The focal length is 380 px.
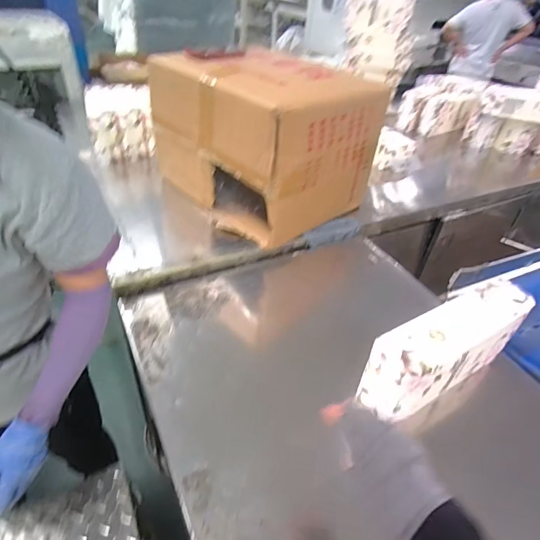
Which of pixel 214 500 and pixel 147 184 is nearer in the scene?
pixel 214 500

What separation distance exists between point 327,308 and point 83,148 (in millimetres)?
1460

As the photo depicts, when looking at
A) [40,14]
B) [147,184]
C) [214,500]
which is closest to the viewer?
[214,500]

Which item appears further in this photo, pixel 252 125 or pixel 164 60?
pixel 164 60

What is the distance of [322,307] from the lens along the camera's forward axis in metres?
1.131

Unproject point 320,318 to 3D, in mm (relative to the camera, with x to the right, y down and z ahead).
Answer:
(150, 145, 1135)

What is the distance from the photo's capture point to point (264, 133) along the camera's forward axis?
819 mm

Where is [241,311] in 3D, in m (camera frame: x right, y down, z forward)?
(-0.084, 0.123, 1.141)

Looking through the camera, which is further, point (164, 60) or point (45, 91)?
point (45, 91)

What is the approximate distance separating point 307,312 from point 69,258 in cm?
72.5

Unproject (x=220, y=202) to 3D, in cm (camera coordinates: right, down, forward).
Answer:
(-14.5, -19.7, 111.0)

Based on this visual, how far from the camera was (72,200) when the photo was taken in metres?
0.529

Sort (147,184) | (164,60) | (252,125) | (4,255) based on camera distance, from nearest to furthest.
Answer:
(4,255) < (252,125) < (164,60) < (147,184)

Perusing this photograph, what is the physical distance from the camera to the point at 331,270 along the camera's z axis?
3.623ft

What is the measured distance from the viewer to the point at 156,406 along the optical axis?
0.682 meters

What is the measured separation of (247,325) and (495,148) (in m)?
1.390

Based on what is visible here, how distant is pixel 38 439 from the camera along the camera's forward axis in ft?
1.924

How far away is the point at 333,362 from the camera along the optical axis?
1.129 metres

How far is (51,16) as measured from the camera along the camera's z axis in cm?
171.2

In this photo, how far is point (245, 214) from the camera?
1.106m

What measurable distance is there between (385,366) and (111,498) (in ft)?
2.048

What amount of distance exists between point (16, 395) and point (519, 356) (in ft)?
3.228

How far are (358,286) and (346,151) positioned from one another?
0.370 meters
